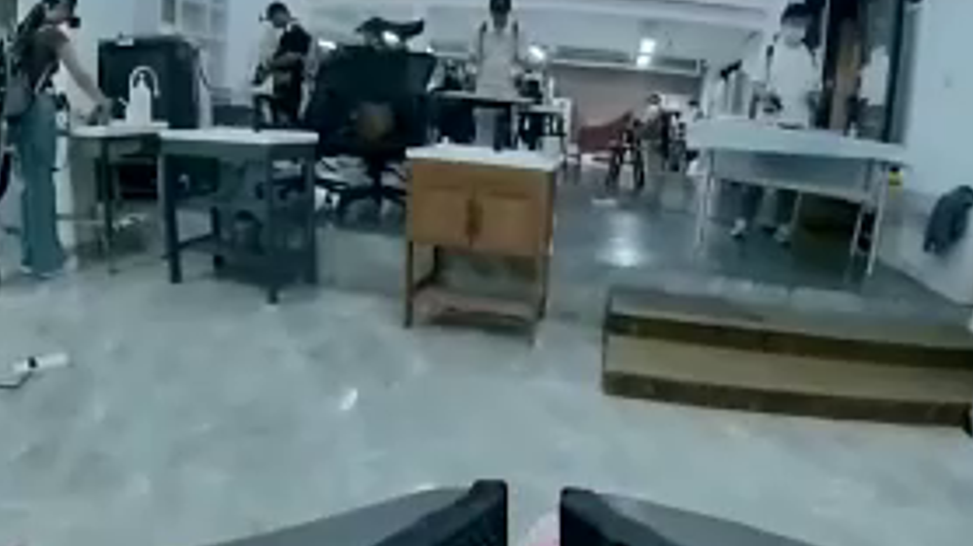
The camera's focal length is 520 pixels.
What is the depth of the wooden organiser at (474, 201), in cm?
222.1
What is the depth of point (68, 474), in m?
1.05
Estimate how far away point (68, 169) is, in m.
2.57
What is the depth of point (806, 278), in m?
2.59
